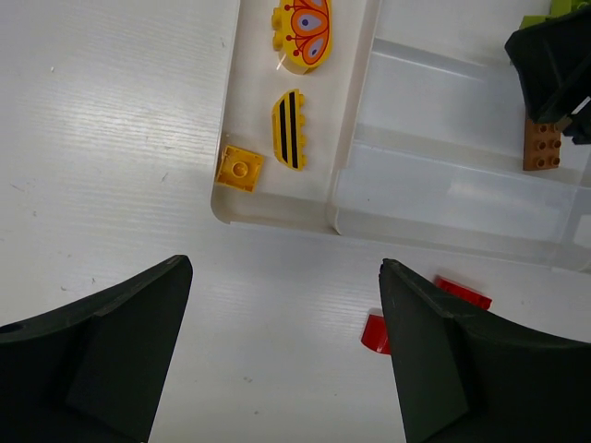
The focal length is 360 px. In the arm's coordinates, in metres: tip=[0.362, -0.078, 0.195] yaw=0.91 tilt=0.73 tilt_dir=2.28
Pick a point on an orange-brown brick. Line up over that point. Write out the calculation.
Orange-brown brick: pixel (542, 143)
Where the gripper would land: (253, 208)
Gap right in the picture ≈ 0.274 m
Gap up in the picture ≈ 0.063 m
Picture right, in the arm's axes = (cos(yaw), sin(yaw)) = (cos(0.91), sin(0.91)) = (0.614, 0.790)
Picture up, in the arm's axes = (-sin(yaw), cos(yaw)) = (-0.790, 0.614)
Move = gap right × picture right + gap up × picture up = 0.274 × (0.614, 0.790) + 0.063 × (-0.790, 0.614) = (0.118, 0.255) m
Goal = tip + move = (0.362, -0.078) + (0.118, 0.255) = (0.480, 0.177) m
Length of the move = √(0.118² + 0.255²) = 0.281 m
Lined up before the move (within 0.02 m)? 0.281 ≥ 0.02, so no
